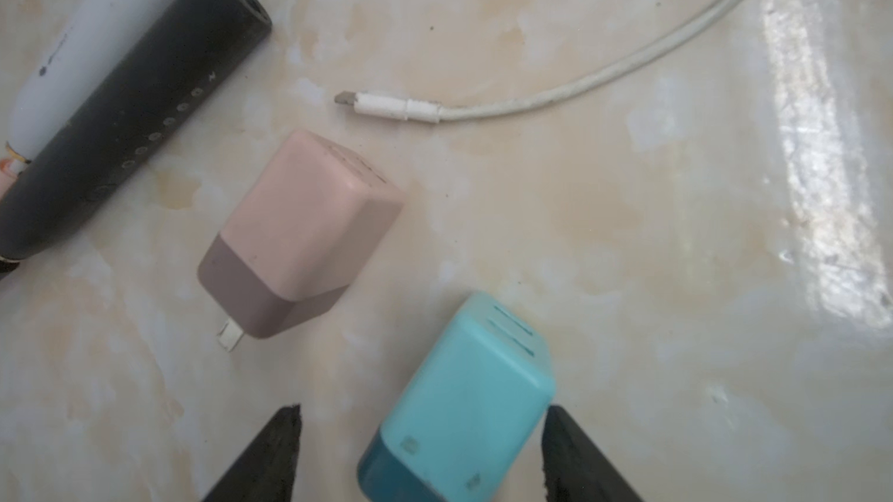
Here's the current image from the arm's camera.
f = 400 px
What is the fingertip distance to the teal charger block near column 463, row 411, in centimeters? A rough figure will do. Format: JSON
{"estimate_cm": 2}

